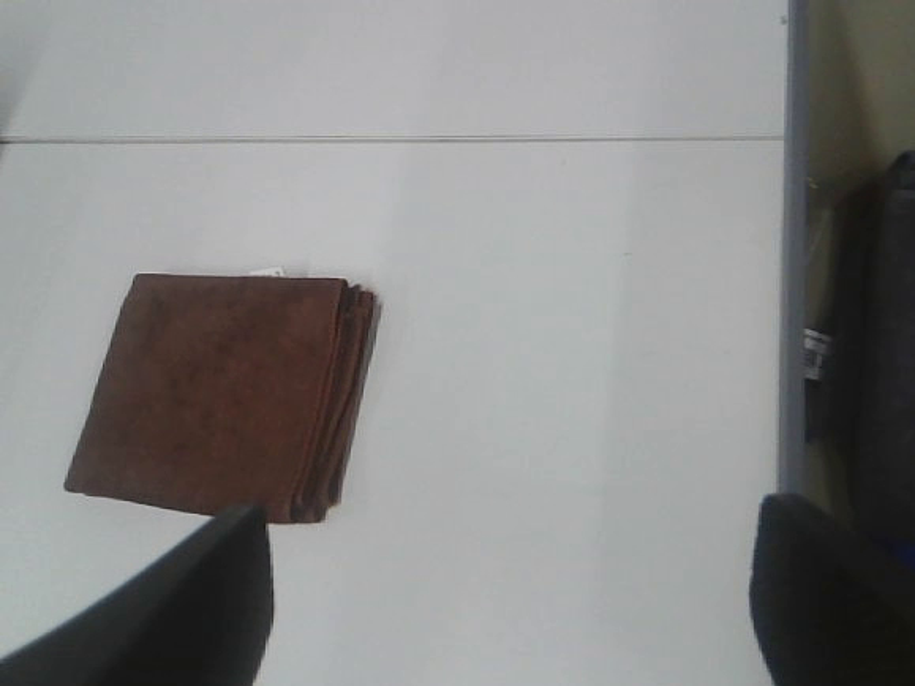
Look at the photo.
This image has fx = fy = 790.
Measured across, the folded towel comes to 172 millimeters.
